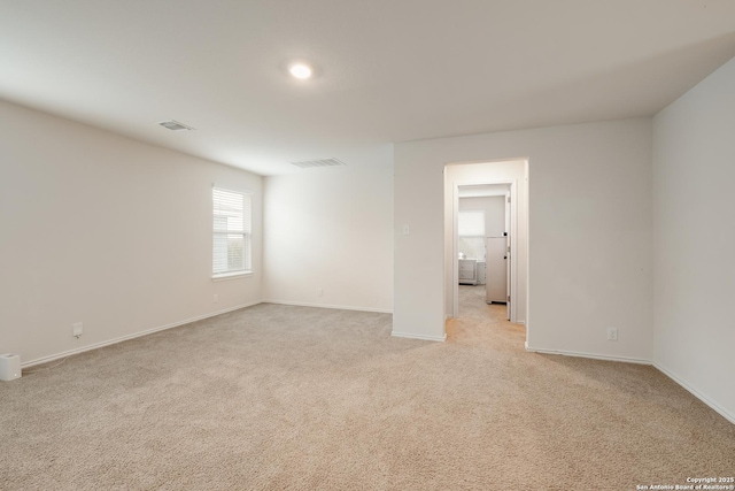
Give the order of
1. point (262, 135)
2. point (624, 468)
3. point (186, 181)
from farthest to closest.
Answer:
point (186, 181) → point (262, 135) → point (624, 468)

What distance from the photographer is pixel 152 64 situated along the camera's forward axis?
222 cm

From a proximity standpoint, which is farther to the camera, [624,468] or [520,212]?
[520,212]

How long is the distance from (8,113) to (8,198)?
30.4 inches

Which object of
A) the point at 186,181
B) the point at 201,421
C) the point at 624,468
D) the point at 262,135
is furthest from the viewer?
the point at 186,181

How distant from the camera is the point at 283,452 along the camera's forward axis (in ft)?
5.77

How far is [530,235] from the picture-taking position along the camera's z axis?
346 cm

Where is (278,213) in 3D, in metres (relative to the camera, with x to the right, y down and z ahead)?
(-1.68, -0.61, 5.94)

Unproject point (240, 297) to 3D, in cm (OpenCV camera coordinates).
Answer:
(-225, 92, 556)

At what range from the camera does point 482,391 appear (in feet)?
8.15

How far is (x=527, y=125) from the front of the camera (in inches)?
132

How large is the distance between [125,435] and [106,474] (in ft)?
1.16

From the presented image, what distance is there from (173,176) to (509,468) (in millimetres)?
4871

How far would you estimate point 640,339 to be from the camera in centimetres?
311

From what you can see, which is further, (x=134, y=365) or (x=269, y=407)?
(x=134, y=365)

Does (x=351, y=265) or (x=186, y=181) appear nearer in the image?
(x=186, y=181)

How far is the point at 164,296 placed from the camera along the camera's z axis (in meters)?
4.27

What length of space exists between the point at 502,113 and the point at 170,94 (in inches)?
118

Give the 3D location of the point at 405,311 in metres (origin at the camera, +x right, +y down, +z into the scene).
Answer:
(0.48, 0.82, 3.94)

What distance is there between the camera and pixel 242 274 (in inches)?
219

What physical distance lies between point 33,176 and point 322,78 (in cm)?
298

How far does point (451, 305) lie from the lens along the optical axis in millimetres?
5047

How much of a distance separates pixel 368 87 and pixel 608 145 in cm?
255
